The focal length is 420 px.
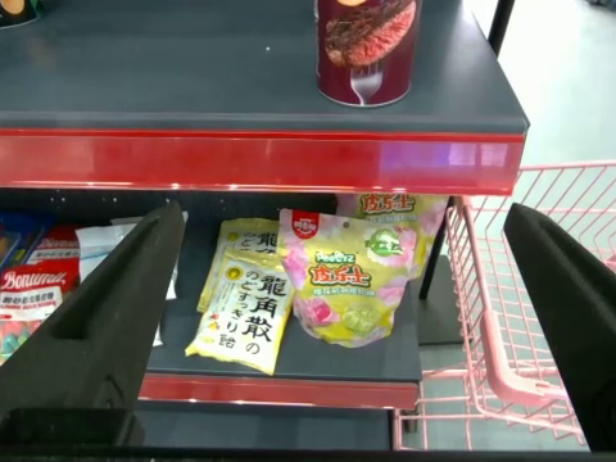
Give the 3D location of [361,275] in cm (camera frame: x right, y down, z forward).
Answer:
(6.6, 5.6, 52.8)

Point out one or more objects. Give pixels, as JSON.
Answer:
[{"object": "pink wire cart", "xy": [501, 363]}]

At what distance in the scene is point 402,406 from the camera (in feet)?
1.964

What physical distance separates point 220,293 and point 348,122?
0.442 metres

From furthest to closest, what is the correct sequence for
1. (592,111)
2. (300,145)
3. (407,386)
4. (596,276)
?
(592,111) > (407,386) > (300,145) > (596,276)

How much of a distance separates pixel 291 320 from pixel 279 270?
3.27 inches

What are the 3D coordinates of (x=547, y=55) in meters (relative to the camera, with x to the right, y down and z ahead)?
(1.299, -0.952, 2.276)

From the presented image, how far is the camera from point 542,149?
5.868ft

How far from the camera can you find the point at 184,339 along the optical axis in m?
0.628

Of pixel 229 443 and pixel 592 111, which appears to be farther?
pixel 592 111

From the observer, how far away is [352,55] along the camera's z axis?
0.838ft

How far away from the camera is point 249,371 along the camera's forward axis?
0.590m

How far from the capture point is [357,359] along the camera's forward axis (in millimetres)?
605

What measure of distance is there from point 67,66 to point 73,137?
99mm

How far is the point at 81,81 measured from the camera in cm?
31.6

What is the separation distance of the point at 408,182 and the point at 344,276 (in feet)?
0.896

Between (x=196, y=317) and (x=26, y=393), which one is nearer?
(x=26, y=393)

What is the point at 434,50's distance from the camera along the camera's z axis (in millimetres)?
331
